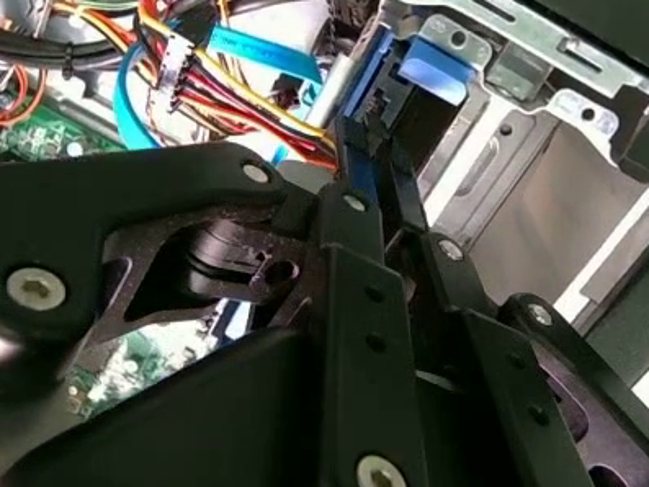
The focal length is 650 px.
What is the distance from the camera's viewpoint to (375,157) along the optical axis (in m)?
0.152

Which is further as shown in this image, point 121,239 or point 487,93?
point 487,93

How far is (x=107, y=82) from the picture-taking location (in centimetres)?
32.0

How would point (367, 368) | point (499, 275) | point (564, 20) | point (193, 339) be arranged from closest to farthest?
point (367, 368)
point (564, 20)
point (499, 275)
point (193, 339)

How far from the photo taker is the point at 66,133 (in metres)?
0.322

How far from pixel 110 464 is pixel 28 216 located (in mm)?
33

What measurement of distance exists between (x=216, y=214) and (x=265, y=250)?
13 millimetres

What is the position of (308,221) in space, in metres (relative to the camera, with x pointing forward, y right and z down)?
(0.118, -0.003, -0.004)

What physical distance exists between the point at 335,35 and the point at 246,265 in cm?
17.8

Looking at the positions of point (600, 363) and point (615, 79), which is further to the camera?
point (615, 79)

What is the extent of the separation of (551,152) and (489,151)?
40 mm

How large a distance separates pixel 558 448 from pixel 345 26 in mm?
213

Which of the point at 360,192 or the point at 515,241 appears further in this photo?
the point at 515,241

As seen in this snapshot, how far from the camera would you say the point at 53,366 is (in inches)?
2.74

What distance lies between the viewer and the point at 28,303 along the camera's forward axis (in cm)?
6.8

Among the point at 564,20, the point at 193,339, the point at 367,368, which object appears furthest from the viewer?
the point at 193,339

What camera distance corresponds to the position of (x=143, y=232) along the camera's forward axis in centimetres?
9.0

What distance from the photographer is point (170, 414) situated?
0.233ft

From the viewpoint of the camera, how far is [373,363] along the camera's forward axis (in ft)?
0.266

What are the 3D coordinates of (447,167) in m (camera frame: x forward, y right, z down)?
(0.166, 0.032, -0.020)

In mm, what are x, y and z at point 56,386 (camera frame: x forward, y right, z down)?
(73, -30, 16)

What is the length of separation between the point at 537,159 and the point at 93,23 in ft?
0.672

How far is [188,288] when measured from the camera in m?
0.112
